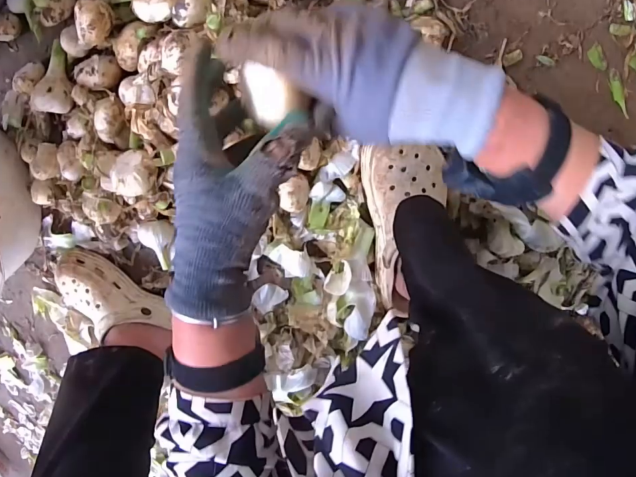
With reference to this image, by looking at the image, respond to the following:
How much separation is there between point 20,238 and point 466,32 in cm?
72.3

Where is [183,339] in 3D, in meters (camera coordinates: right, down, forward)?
(-0.093, 0.072, 0.273)

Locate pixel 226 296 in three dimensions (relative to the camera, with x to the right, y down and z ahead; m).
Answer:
(-0.060, 0.039, 0.267)

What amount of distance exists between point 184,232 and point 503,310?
8.10 inches

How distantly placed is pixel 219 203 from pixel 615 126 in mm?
608

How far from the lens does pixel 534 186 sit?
0.813 feet

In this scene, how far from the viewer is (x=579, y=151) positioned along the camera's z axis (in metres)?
0.23

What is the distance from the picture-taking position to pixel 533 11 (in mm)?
447

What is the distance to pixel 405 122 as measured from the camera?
0.808 ft

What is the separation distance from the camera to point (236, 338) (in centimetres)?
28.2

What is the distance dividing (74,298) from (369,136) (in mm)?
516

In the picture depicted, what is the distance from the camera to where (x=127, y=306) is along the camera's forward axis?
1.753 feet

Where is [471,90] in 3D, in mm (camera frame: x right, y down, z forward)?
(95, -88, 230)

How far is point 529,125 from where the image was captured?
0.754ft

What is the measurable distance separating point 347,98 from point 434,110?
0.06 m

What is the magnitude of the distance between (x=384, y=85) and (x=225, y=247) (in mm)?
138

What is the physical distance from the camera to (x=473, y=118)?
235mm

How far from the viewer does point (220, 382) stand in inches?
10.81
